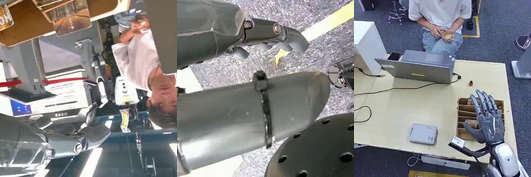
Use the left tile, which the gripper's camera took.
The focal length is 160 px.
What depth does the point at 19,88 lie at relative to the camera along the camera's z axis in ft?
4.359

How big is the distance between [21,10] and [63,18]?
0.079m

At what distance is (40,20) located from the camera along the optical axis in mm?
241

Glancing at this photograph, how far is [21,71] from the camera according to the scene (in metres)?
1.312

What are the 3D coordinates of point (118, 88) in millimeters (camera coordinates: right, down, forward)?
(365, -2, 2053)

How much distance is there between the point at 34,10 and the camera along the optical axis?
241 millimetres

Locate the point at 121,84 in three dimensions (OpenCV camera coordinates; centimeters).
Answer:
(40.5, -4.7, 203.2)

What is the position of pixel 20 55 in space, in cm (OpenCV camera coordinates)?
(-58.1, -27.9, 130.7)

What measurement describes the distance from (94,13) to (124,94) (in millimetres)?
1868

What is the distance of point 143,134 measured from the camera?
4305 mm

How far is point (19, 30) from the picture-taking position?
0.818ft

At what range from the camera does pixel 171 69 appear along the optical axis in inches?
11.40

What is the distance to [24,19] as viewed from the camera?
0.246m

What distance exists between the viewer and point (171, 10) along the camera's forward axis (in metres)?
0.323
